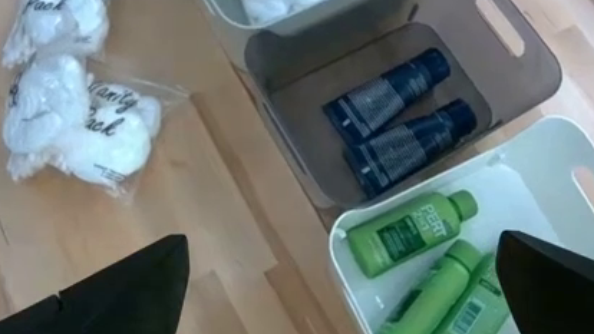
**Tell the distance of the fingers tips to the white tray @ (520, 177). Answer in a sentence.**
The separation between the fingertips and the white tray @ (520, 177) measures 319 millimeters.

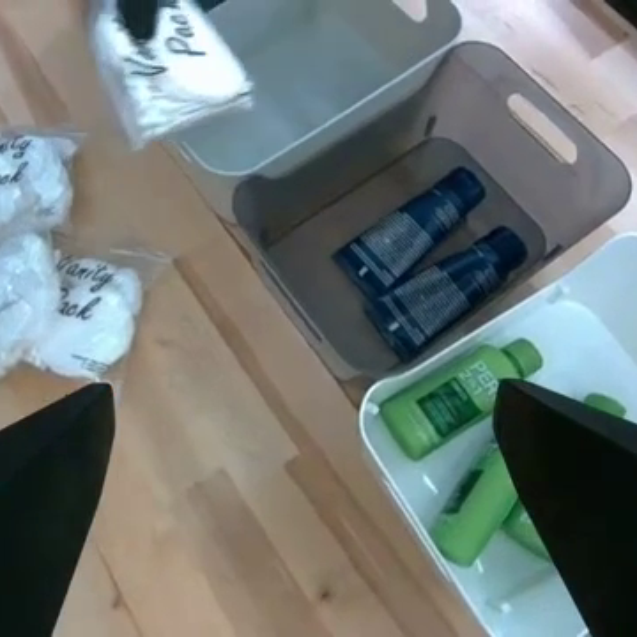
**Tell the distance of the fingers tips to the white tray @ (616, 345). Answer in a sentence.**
The separation between the fingertips and the white tray @ (616, 345) measures 333 millimeters.

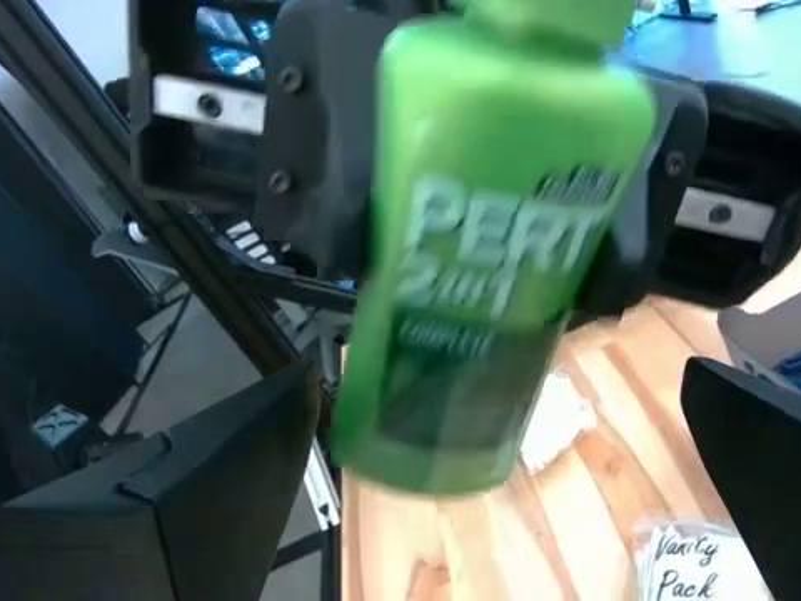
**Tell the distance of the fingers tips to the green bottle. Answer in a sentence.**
The separation between the fingertips and the green bottle measures 56 millimeters.

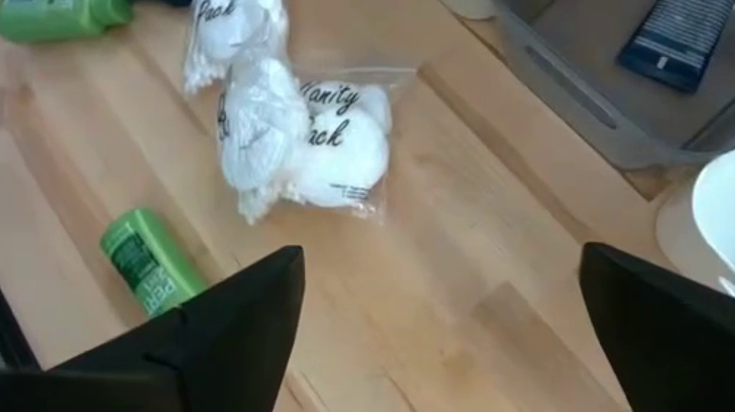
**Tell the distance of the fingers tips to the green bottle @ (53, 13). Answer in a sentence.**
The separation between the fingertips and the green bottle @ (53, 13) measures 383 millimeters.

